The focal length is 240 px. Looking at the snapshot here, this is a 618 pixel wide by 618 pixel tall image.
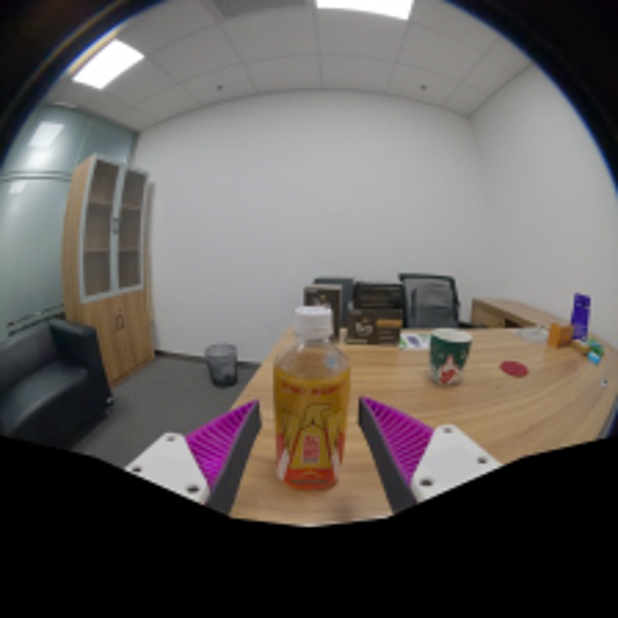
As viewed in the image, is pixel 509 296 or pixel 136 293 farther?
pixel 136 293

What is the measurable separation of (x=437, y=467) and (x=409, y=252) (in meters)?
1.878

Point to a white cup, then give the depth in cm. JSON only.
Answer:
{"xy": [451, 351], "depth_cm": 37.5}

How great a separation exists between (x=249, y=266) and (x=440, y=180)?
173.2 centimetres

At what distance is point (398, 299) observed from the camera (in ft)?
1.972

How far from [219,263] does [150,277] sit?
769 millimetres

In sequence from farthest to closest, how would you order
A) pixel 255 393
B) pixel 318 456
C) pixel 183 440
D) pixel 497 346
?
pixel 497 346, pixel 255 393, pixel 318 456, pixel 183 440

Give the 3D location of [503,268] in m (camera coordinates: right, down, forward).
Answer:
(1.627, -0.326, 1.515)

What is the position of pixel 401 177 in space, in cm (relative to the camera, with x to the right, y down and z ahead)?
(71.8, -102.5, 160.9)

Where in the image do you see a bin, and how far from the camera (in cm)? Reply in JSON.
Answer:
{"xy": [222, 362], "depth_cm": 162.3}

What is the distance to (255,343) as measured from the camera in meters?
1.945

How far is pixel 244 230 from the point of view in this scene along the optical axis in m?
1.765

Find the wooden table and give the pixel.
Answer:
(525, 404)

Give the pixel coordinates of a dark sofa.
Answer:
(42, 387)

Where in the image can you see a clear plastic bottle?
(313, 404)

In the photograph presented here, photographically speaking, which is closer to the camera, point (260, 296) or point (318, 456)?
point (318, 456)

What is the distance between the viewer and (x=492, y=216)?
1564mm

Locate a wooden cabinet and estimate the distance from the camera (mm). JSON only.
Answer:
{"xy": [111, 263], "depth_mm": 1364}

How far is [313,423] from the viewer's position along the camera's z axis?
6.74 inches

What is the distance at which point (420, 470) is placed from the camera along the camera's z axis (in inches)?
2.51

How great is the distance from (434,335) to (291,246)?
150.0 cm

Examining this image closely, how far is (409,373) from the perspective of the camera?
0.458 metres

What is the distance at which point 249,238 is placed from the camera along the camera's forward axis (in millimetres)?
1778
